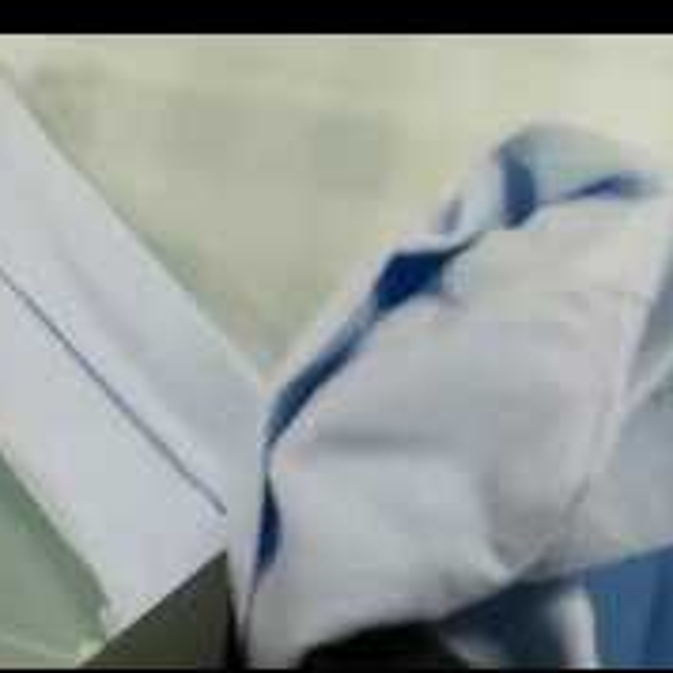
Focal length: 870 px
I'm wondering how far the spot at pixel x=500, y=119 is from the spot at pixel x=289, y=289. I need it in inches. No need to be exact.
5in
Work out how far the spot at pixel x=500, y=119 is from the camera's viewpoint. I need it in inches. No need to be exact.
17in
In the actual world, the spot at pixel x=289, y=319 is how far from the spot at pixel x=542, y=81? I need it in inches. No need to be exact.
7in
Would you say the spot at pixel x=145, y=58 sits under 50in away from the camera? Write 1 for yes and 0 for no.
1
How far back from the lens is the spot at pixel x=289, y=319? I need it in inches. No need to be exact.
17in
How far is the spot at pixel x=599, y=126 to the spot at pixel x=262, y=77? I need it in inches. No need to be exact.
7in
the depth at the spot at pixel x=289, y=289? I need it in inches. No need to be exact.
17in
